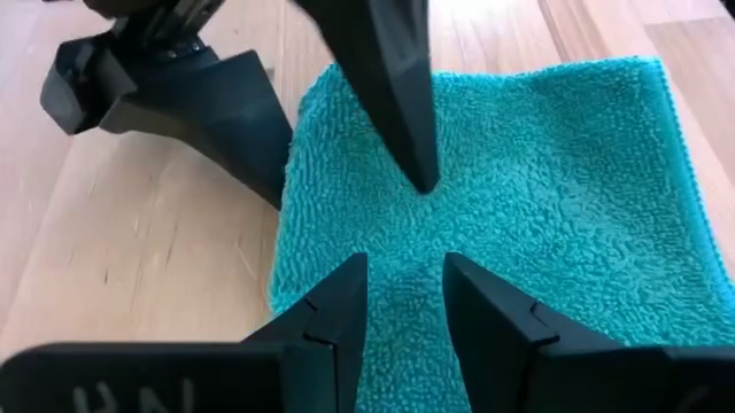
Is the point at (590, 314) in front of the point at (550, 158), as seen from the camera? Return a boolean.
True
What is the depth value of the teal towel at (551, 207)?
It's about 14 centimetres away.
Quick one: the point at (318, 38) or the point at (714, 242), which is farther out from the camera?
My answer is the point at (318, 38).
Which is nearer to the camera, would you say: the point at (346, 221) or the point at (693, 56)?
The point at (346, 221) is closer.
